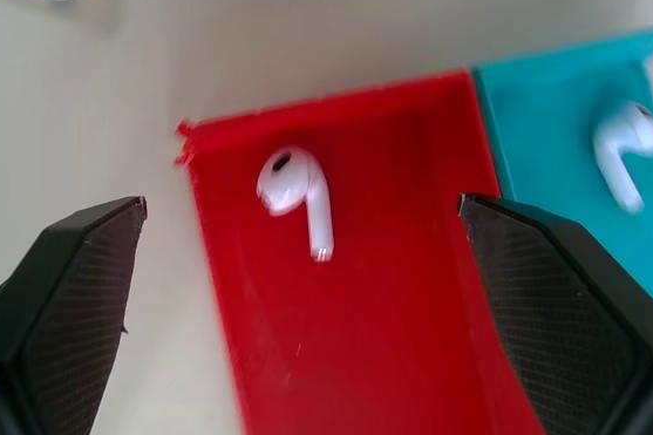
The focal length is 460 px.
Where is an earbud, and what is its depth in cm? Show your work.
Position in the image: (296, 191)
Edge pixels: (268, 161), (332, 226)
Size in pixels = √((332 - 268)² + (226 - 161)²) = 91 px
Actual size ≈ 3.0 cm
Depth = focal length × actual size / size in pixels = 460 × 3.0 / 91 = 15.2 cm
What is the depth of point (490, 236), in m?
0.09
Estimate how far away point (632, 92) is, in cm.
16.9
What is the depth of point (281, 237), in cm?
15.9
